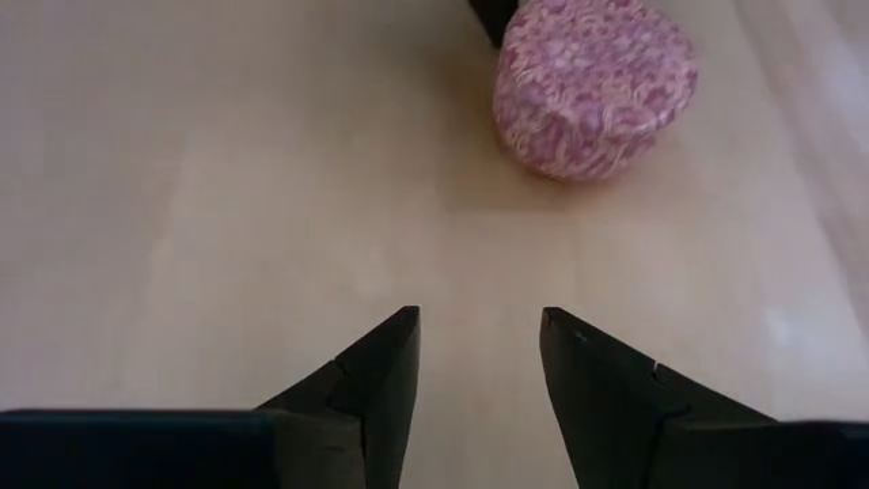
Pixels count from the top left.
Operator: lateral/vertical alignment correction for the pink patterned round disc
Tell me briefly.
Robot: Slide 41 millimetres to the right and 62 millimetres up.
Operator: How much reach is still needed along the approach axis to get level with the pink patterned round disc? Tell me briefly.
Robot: 57 millimetres.
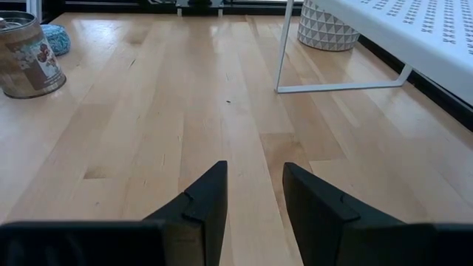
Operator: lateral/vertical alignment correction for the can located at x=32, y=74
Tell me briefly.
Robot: Slide 277 millimetres to the left and 16 millimetres up.
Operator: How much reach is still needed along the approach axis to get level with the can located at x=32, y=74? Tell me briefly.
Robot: 223 millimetres.
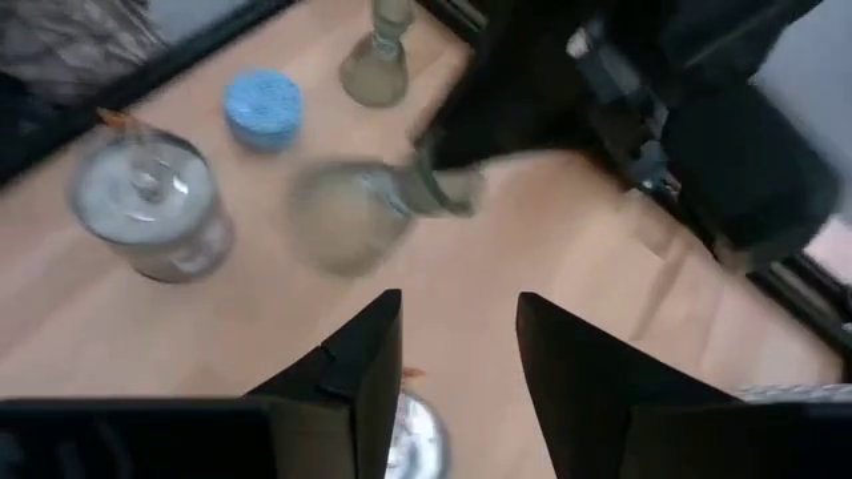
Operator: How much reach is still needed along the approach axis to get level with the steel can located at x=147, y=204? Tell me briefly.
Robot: 143 millimetres.
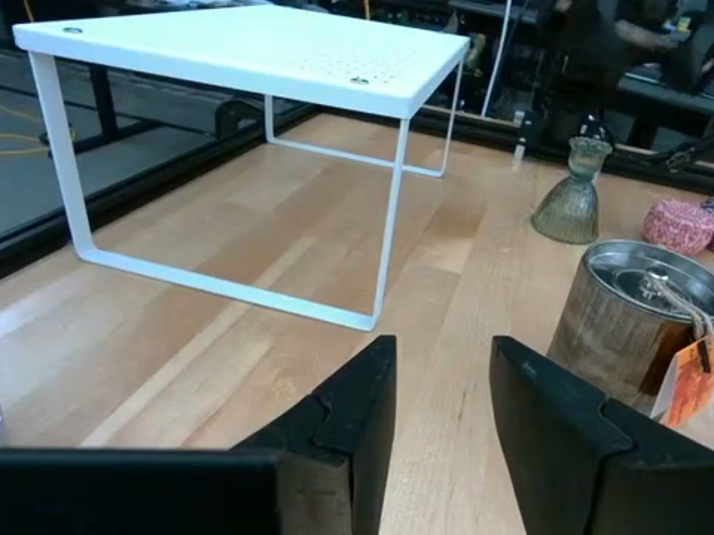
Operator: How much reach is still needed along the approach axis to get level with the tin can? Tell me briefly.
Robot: 93 millimetres.
